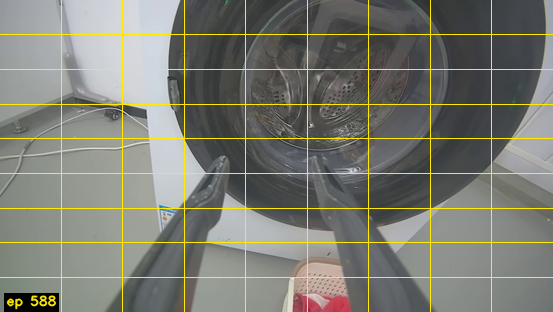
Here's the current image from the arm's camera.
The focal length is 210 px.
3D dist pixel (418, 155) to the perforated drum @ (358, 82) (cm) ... 15.8
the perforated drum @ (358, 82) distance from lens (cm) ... 37.1
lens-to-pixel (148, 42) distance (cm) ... 31.0
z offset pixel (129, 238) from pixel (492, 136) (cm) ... 27.7
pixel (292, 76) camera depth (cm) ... 37.2
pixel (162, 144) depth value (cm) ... 40.4
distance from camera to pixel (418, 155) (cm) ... 34.7
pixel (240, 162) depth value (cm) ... 38.6
